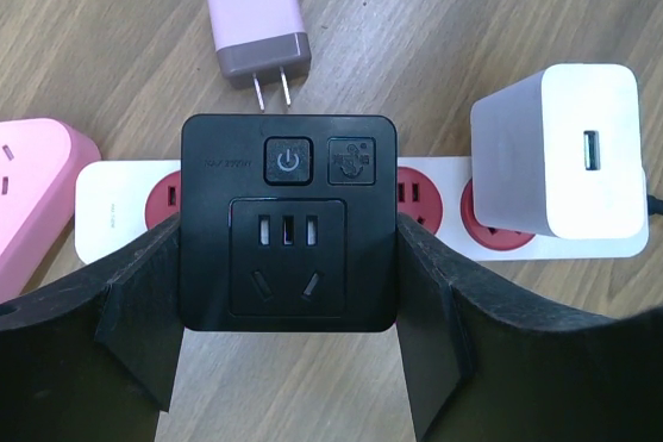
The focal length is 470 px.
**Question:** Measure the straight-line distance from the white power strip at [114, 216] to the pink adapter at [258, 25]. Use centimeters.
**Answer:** Just about 10.1 cm.

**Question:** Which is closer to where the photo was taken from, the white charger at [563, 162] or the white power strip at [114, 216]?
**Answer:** The white charger is closer to the camera.

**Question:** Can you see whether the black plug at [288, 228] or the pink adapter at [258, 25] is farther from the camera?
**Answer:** The pink adapter lies farther out.

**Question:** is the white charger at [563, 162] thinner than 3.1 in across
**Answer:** yep

